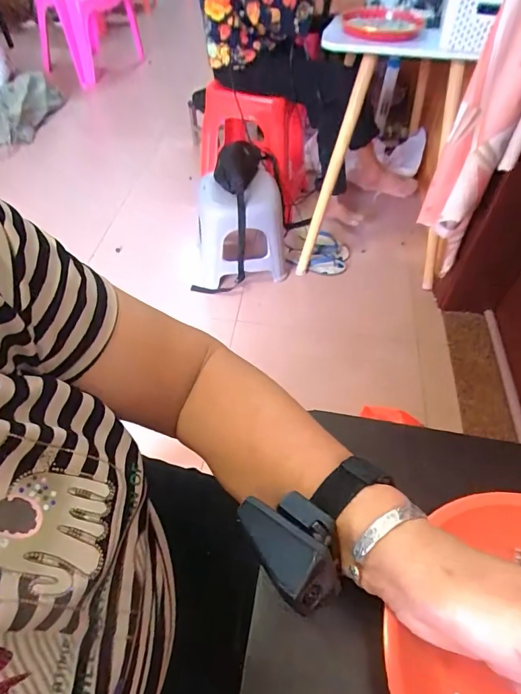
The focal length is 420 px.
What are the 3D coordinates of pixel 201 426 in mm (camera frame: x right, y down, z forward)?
(-44, 59, 311)

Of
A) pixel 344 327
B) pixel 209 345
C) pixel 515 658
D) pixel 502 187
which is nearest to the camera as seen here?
pixel 515 658

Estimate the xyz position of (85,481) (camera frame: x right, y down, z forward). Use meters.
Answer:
(-0.103, 0.079, 0.245)

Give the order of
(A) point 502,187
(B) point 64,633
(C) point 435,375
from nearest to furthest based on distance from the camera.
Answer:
(B) point 64,633 < (A) point 502,187 < (C) point 435,375

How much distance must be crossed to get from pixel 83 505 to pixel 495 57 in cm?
122.4

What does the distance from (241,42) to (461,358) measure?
1220mm

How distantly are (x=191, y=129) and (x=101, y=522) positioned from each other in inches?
92.00

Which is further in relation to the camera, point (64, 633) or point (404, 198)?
point (404, 198)

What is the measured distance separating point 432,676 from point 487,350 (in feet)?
4.352

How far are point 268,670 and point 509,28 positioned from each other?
1.222 m

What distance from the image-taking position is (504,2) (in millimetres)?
875

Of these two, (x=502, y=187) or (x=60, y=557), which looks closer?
(x=60, y=557)

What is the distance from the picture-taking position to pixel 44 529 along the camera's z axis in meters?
0.221

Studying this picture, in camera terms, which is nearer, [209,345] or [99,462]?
[99,462]

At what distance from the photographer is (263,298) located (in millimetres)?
1645

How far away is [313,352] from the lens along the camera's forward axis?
1617mm

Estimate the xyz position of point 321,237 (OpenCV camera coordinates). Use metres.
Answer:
(0.252, -0.456, 1.734)

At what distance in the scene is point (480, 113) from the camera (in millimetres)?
1020

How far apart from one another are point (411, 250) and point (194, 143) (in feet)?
4.278

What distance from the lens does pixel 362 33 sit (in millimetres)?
1062

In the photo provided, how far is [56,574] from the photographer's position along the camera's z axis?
21.5cm

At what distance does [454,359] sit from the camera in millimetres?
1408

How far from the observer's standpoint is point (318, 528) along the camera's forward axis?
0.756 feet
